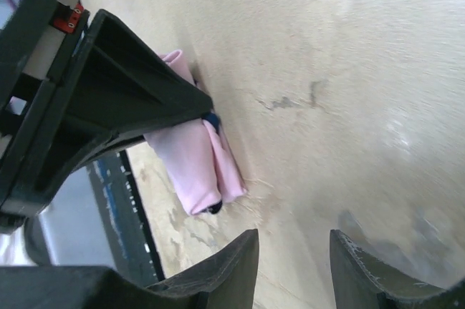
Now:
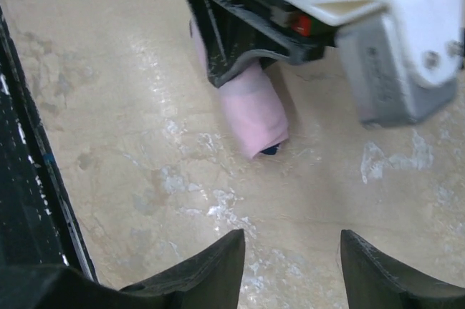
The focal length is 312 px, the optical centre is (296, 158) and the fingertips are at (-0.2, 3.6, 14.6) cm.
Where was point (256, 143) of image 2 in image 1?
[188, 205]
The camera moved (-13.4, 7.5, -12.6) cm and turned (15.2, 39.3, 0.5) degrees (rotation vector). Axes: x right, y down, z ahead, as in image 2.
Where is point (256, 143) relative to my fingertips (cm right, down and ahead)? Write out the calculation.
In image 1: (188, 205)
Lens distortion: small
Corrected for the turn = (188, 205) rotated by (-15.2, -39.3, -0.5) degrees = (-265, 390)
Parallax in x = -265 - 256 = -521 px
Pixels from centre = -265 - 296 = -561 px
Depth = (focal length * move right - pixels from centre * move ahead) / parallax = (312 * (-13.4) - (-561) * (-12.6)) / (-521) = (-4180.8 - 7068.6) / (-521) = -11249.4 / (-521) = 21.6 cm
Right of the camera = (x - centre x) * depth / focal length = (256 - 296) * 21.6 / 312 = -2.8 cm
Down from the camera = (y - centre y) * depth / focal length = (143 - 158) * 21.6 / 312 = -1.0 cm
Offset = (right, down, depth) - fingertips = (-2.8, -1.0, 21.6) - (-0.2, 3.6, 14.6) = (-2.6, -4.6, 7.0) cm
Between the fingers? no
